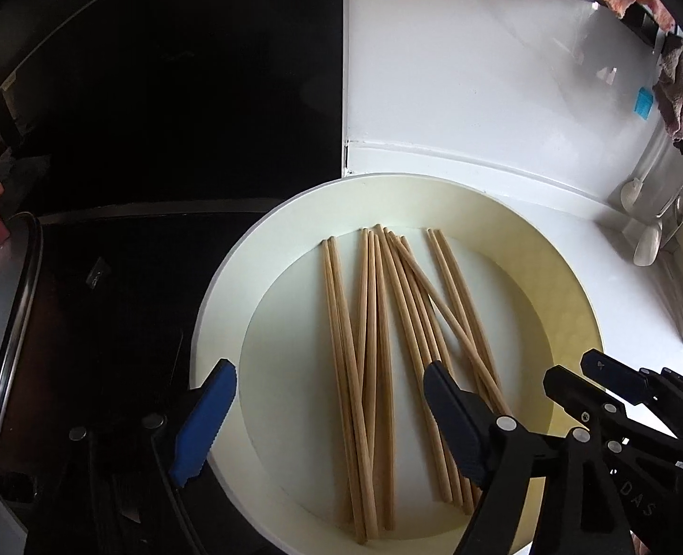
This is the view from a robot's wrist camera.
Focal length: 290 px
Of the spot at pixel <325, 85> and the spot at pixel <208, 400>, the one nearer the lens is the spot at pixel <208, 400>.
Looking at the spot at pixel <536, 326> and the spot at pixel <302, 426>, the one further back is the spot at pixel <536, 326>.
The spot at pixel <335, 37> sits 6.6 inches from the camera.
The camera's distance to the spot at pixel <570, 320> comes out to 7.4 inches.
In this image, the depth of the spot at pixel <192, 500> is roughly 6.1 inches.
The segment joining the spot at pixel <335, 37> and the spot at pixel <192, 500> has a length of 14.9 inches.
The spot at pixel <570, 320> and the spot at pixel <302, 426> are 9.1 inches apart.
